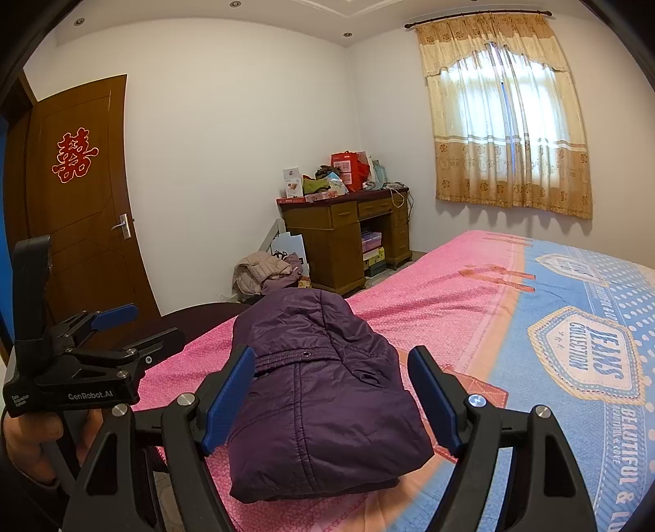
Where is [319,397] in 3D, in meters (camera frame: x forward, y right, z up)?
(0.225, -0.009, -0.112)

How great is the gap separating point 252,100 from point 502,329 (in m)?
2.04

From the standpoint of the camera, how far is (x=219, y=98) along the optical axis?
1.31 metres

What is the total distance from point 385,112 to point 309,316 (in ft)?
8.15

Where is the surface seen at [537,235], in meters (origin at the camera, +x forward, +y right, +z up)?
(1.541, 1.739, 0.385)

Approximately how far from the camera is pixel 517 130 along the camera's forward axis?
1296 mm

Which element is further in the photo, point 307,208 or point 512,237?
point 307,208

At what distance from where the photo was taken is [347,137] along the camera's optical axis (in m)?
2.19

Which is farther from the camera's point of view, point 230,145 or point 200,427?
point 230,145

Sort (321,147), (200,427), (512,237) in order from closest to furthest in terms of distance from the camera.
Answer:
(200,427) < (512,237) < (321,147)

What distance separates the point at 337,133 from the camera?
2.10m

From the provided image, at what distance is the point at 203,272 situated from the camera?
5.093ft

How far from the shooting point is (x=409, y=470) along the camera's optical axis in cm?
17.8

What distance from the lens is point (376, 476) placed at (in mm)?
173

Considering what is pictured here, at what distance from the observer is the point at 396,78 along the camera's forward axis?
178.4 cm

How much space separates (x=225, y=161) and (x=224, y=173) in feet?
0.31

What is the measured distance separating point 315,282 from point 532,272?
1457 mm
